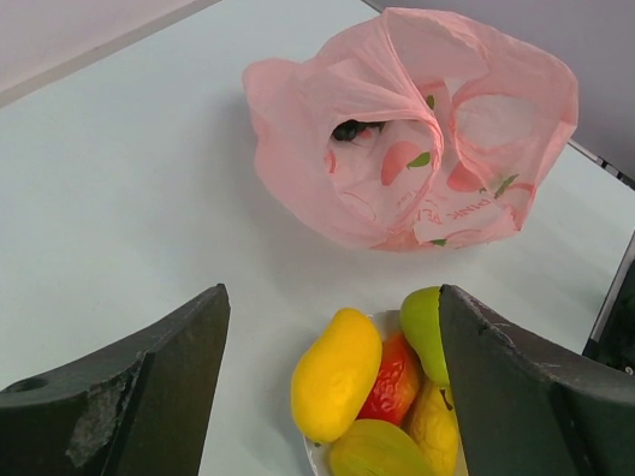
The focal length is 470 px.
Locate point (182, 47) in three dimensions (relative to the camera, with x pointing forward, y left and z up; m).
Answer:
(0.664, 0.189, 0.266)

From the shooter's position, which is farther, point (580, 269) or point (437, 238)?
point (580, 269)

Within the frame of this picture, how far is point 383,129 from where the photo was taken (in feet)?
2.111

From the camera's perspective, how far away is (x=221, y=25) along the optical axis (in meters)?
0.703

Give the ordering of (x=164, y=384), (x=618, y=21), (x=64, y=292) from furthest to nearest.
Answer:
(x=618, y=21)
(x=64, y=292)
(x=164, y=384)

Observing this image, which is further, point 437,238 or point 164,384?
point 437,238

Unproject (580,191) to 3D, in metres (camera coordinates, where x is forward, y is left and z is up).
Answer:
(0.675, -0.388, 0.068)

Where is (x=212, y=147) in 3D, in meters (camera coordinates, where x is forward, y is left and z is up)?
(0.585, 0.129, 0.112)

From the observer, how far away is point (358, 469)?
14.41 inches

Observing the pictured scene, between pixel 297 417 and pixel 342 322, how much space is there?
0.088 meters

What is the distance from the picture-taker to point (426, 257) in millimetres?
563

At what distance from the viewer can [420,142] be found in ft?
1.925

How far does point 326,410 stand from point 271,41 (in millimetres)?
552

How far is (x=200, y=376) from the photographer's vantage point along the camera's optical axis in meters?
0.122

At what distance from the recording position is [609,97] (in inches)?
28.22

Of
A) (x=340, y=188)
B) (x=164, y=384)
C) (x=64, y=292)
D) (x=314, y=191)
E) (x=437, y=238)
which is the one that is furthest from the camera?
(x=340, y=188)

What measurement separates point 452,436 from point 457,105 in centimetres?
39.1

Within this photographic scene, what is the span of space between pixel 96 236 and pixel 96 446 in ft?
1.545

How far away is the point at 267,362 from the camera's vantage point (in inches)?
18.30

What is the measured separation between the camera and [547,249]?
60.7cm

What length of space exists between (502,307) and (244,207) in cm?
32.6

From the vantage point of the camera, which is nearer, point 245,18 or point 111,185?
point 111,185

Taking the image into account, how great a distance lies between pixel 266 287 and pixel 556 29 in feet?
1.962
